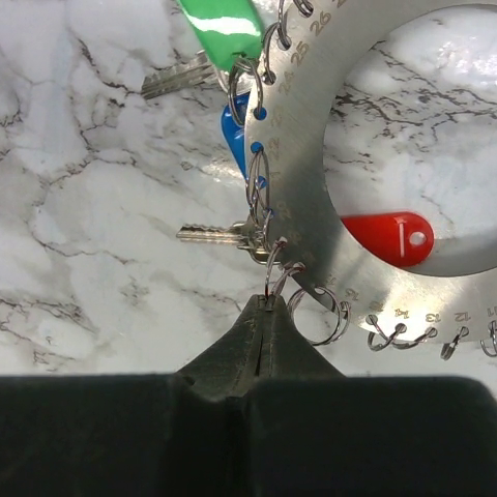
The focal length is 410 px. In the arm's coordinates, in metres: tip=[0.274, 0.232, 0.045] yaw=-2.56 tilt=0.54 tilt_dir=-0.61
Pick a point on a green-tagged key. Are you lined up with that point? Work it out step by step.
Green-tagged key: at (227, 26)
Spot straight below the gripper: (285, 271)
Gap right in the image ≈ -0.017 m
Gap up in the image ≈ 0.094 m
Image right, in the arm's axes = (cos(yaw), sin(yaw)) = (cos(-2.56), sin(-2.56)) = (-0.836, -0.549)
Image up, in the arm's axes = (-sin(yaw), cos(yaw)) = (0.549, -0.836)
Move = gap right × image right + gap up × image up = -0.017 × (-0.836, -0.549) + 0.094 × (0.549, -0.836) = (0.066, -0.069) m
New position = tip + move = (0.274, 0.232) + (0.066, -0.069) = (0.340, 0.163) m
Distance to move = √(0.066² + (-0.069)²) = 0.095 m
Lined up (within 0.02 m)? 0.095 ≥ 0.02, so no
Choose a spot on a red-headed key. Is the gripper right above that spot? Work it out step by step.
Red-headed key: at (400, 237)
Spot straight below the gripper: (285, 271)
Gap right in the image ≈ 0.046 m
Gap up in the image ≈ 0.021 m
Image right, in the arm's axes = (cos(yaw), sin(yaw)) = (cos(-2.56), sin(-2.56)) = (-0.836, -0.549)
Image up, in the arm's axes = (-sin(yaw), cos(yaw)) = (0.549, -0.836)
Move = gap right × image right + gap up × image up = 0.046 × (-0.836, -0.549) + 0.021 × (0.549, -0.836) = (-0.027, -0.043) m
New position = tip + move = (0.274, 0.232) + (-0.027, -0.043) = (0.247, 0.189) m
Distance to move = √((-0.027)² + (-0.043)²) = 0.051 m
Lined up (within 0.02 m)? 0.051 ≥ 0.02, so no
